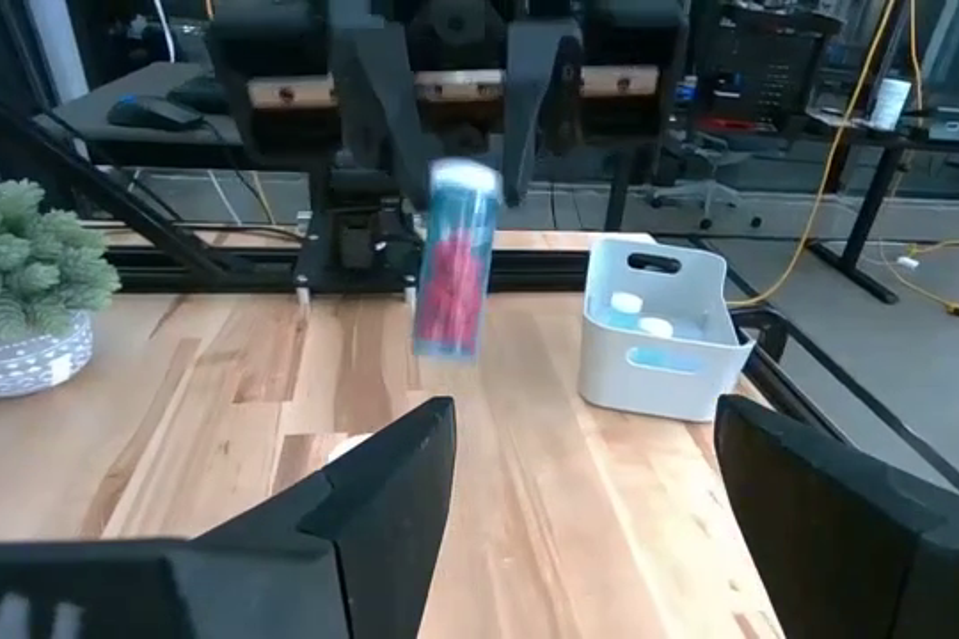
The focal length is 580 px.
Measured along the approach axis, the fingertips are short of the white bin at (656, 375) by 12.6 in.
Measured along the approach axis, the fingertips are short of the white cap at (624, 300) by 15.9 in.
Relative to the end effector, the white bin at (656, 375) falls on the right.
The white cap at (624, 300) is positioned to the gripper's right.
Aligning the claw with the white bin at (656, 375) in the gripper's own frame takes 3.2 in right and 5.8 in down.
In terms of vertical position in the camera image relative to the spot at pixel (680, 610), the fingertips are further up.
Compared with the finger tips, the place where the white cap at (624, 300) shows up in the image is higher.
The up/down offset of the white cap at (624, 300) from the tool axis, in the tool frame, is 4.4 in down.
